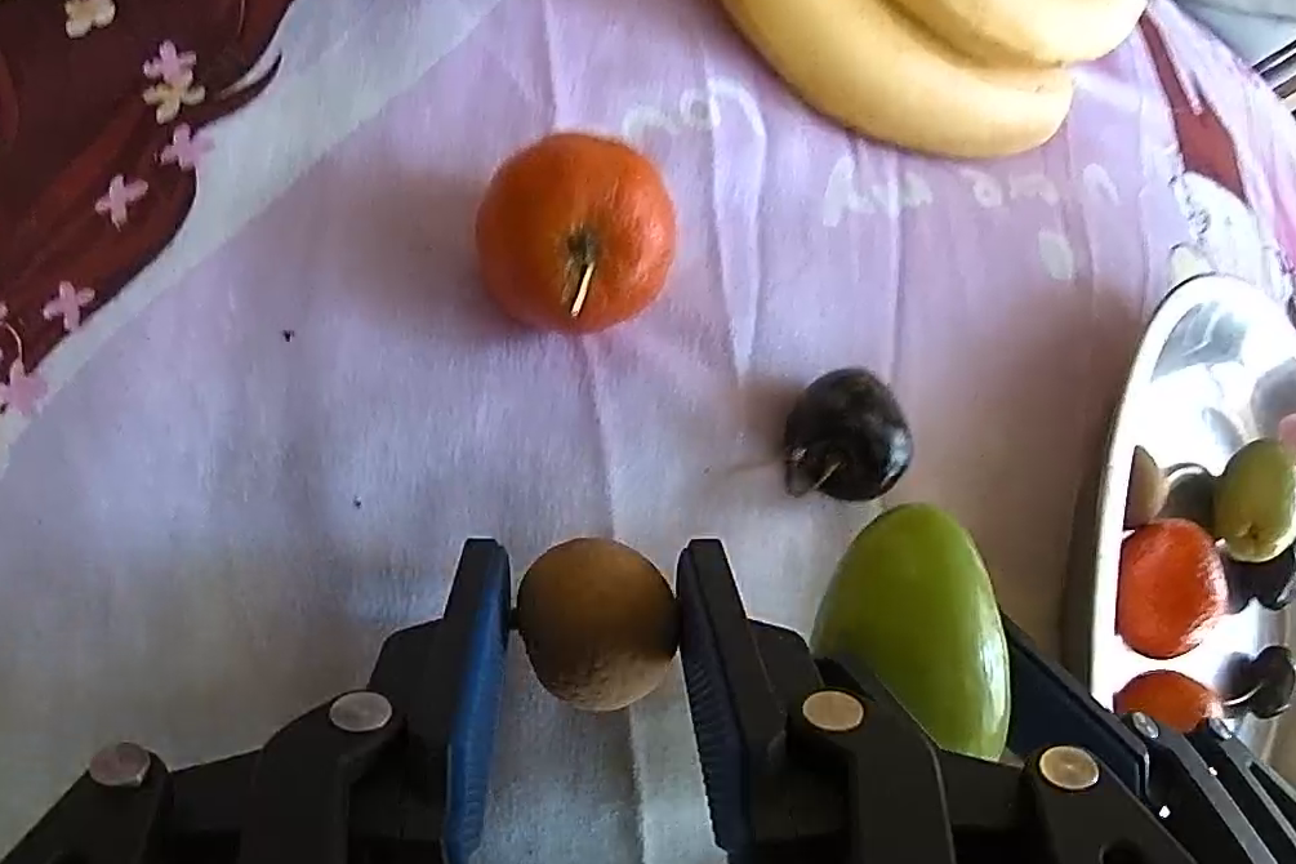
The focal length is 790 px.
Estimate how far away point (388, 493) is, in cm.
13.9
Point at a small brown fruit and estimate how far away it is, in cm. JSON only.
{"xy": [598, 618], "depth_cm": 11.4}
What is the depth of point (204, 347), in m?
0.14
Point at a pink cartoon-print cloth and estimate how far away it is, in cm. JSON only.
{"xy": [40, 368], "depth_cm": 12.3}
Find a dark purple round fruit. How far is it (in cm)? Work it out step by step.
Location: (849, 439)
Edge pixels: (848, 368), (848, 499)
Size in pixels = 499 - 368 = 131 px
Physical size: about 2.8 cm
Distance = focal length * physical size / size in pixels = 790 * 2.8 / 131 = 16.9 cm
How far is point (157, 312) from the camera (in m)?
0.13
